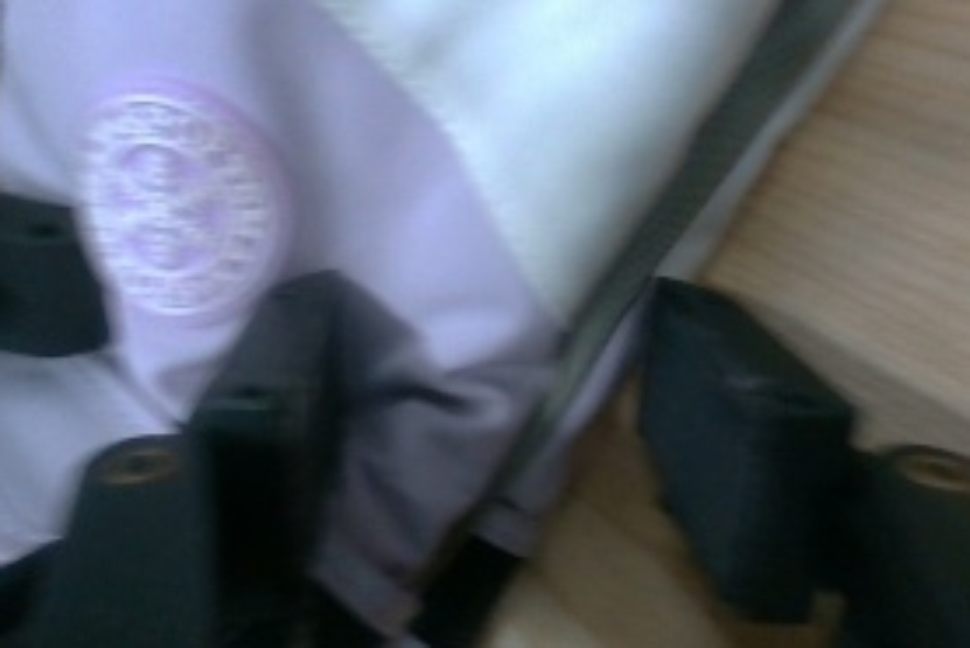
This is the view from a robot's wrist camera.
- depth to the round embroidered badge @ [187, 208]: 0.09 metres
